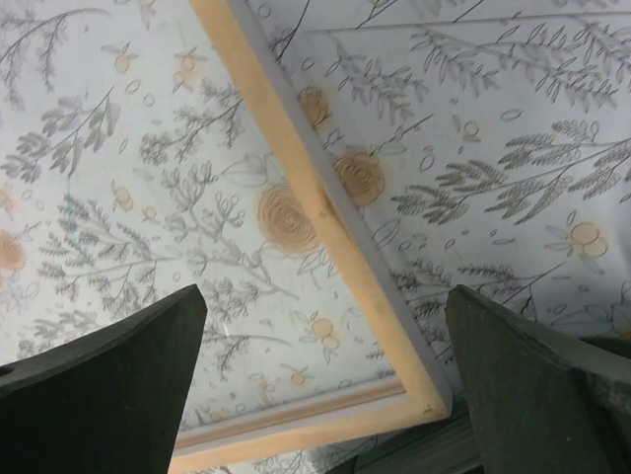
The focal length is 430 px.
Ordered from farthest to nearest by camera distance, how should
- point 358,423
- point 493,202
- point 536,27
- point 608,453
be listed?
point 358,423 → point 493,202 → point 536,27 → point 608,453

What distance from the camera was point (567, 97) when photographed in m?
0.167

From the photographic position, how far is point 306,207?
198mm

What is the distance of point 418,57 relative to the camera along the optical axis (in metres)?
0.180

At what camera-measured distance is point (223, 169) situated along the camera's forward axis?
0.746ft

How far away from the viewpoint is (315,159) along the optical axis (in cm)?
19.6

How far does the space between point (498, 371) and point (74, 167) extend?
0.257 m

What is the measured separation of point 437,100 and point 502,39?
33mm

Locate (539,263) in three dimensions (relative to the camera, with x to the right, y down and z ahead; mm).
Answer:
(103, 12, 192)

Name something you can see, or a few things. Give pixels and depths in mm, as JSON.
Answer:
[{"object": "rail", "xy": [319, 198], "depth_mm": 194}]

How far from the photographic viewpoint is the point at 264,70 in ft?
0.611

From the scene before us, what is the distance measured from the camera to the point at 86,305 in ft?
0.977

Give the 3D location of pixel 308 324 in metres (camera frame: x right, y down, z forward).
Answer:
(-0.004, 0.050, 0.244)

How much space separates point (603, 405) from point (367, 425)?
18.6 cm

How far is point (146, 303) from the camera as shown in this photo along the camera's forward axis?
27.9 centimetres

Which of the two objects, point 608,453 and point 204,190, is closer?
point 608,453

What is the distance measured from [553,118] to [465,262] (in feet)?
0.238

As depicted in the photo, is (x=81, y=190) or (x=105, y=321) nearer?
(x=81, y=190)
